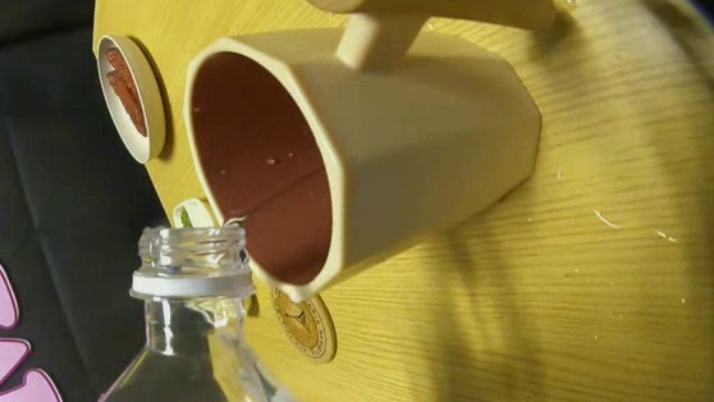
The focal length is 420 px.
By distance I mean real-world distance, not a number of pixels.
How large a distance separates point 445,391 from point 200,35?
439mm

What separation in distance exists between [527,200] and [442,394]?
179mm

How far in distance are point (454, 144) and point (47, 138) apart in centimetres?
83.5

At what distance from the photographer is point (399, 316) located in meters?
0.311

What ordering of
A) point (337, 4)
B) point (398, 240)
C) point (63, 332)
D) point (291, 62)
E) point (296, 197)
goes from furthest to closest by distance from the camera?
point (63, 332)
point (296, 197)
point (398, 240)
point (291, 62)
point (337, 4)

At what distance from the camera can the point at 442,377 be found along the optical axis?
0.282 meters

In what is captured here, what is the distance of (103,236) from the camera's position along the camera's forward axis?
0.647 m

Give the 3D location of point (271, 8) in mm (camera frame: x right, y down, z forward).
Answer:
(-50, -181, 304)

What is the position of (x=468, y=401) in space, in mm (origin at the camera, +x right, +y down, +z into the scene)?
(91, 151, 263)

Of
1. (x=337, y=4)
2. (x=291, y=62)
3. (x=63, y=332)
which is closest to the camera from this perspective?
(x=337, y=4)

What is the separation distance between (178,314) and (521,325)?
20.2cm

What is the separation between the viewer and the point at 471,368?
25.9 cm

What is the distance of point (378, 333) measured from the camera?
1.097 ft

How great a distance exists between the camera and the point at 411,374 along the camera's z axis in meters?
0.309

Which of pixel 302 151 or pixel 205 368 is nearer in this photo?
pixel 205 368

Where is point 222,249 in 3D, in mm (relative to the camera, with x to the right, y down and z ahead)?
(-33, 13, 99)

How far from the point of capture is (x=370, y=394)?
1.159ft

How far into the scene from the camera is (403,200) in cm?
13.0

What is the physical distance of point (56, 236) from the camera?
60.4 centimetres

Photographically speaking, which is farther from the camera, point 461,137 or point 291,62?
point 461,137

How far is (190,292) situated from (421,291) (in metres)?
0.219

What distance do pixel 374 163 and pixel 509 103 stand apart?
0.094 metres

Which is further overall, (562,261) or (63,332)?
(63,332)
